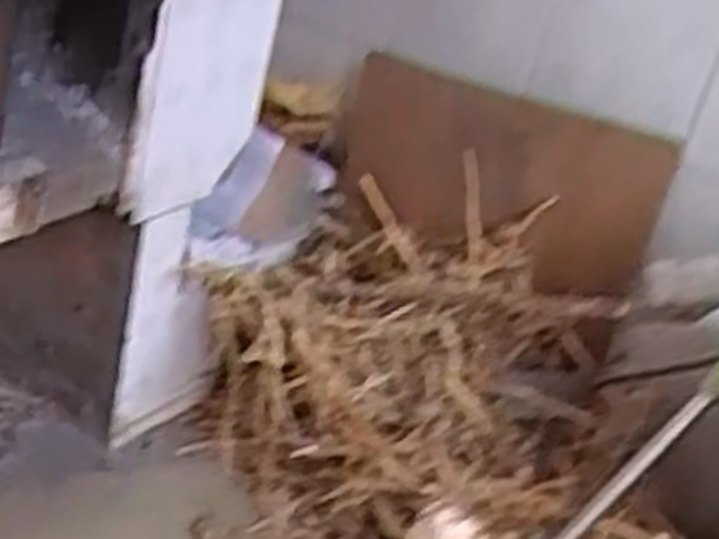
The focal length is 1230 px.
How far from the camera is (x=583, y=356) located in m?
1.661

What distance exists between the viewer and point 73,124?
1.290 m

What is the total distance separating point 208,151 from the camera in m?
1.571

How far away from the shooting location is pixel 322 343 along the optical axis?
147.4cm

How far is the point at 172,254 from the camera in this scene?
1496mm

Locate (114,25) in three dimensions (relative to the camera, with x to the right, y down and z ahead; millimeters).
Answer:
(-252, -252, 1244)

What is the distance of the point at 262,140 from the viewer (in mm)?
1539

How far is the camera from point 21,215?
3.922ft

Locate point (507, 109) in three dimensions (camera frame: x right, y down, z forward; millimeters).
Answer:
(178, -204, 1634)

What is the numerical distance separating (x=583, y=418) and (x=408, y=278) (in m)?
0.270

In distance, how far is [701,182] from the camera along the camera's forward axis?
1627 millimetres

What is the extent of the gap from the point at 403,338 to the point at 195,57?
0.431m

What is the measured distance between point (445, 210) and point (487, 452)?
13.59 inches

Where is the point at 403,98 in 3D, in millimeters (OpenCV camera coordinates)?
(51, -226, 1664)

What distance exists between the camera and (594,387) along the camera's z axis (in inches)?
63.67

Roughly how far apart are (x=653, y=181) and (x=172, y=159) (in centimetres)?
60.2

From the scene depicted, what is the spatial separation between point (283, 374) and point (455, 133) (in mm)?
410
